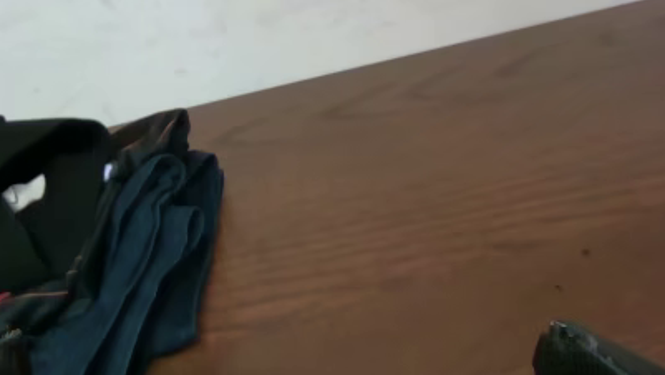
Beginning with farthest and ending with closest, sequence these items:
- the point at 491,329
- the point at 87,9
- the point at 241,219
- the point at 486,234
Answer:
the point at 87,9 > the point at 241,219 > the point at 486,234 > the point at 491,329

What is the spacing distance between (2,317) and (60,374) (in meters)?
0.04

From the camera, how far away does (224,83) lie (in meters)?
0.61

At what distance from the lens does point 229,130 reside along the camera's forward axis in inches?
21.61

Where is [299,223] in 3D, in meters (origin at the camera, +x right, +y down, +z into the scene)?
(-0.026, 0.027, 0.410)

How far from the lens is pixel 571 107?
0.51 m

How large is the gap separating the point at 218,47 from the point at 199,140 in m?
0.12

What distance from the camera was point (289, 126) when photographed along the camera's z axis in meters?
0.54

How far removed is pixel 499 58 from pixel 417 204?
0.954ft

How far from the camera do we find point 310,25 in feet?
1.99

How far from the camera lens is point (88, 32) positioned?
1.754 feet

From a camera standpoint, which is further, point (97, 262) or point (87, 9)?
point (87, 9)

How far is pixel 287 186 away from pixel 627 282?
0.25 metres

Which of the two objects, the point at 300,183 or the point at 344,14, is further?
the point at 344,14

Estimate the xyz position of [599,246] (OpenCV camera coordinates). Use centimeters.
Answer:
(16.8, 3.7, 35.9)

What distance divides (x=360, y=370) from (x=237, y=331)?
79mm

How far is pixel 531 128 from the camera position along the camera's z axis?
19.25 inches

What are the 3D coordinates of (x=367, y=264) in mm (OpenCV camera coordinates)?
(22, 51, 365)

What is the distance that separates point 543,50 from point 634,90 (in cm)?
12.9

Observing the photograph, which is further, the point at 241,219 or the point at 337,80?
the point at 337,80

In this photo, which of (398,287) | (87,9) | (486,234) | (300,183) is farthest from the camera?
(87,9)

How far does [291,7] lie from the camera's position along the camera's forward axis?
0.59 m

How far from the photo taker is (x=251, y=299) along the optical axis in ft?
1.14
